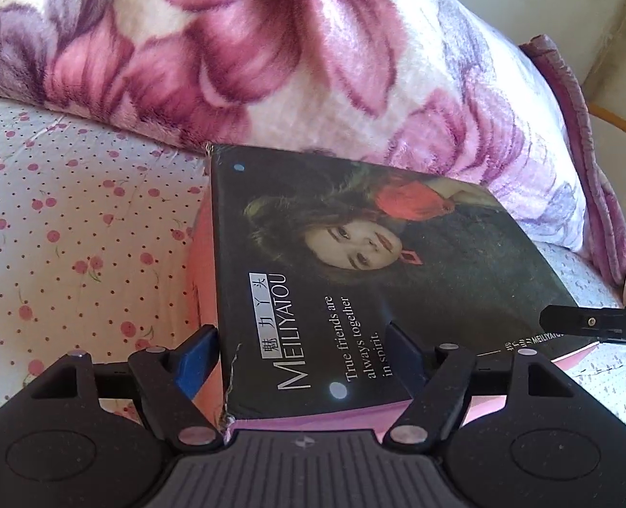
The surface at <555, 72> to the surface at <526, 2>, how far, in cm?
around 66.1 centimetres
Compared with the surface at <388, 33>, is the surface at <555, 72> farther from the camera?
yes
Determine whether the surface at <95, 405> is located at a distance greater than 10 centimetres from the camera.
no
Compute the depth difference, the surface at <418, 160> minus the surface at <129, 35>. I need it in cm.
around 13.6 centimetres
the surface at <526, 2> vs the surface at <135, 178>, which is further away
the surface at <526, 2>
